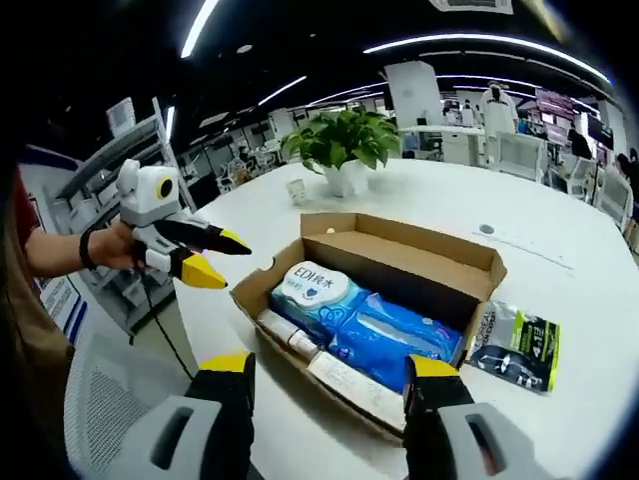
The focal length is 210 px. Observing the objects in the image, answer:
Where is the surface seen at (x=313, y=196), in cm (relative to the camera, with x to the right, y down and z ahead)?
(-6.0, -23.5, 78.4)

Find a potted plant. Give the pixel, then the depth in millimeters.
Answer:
(344, 145), 546 millimeters

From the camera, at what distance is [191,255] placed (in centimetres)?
17.7

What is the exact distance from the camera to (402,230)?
0.381 meters

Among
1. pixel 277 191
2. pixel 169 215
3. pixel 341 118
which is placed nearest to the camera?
pixel 169 215

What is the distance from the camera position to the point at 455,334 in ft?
0.618

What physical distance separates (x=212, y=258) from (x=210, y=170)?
234.73 inches

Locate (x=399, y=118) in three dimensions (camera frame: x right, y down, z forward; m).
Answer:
(1.771, -3.460, 4.190)

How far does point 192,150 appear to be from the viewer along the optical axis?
4.521 m

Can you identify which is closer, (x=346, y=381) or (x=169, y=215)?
(x=346, y=381)

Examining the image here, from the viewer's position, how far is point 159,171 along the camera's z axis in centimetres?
16.8

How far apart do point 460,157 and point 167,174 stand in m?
3.246

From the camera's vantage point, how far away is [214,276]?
176mm

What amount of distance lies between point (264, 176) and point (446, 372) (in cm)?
166.9

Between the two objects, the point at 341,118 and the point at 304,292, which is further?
the point at 341,118

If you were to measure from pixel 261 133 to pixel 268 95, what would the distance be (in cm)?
134.7

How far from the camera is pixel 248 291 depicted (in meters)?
0.302

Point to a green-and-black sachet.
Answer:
(517,345)

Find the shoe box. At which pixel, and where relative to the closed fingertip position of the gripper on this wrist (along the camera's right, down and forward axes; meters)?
[419,256], offset (0.133, -0.057, 0.185)

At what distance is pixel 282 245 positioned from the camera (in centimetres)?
52.8
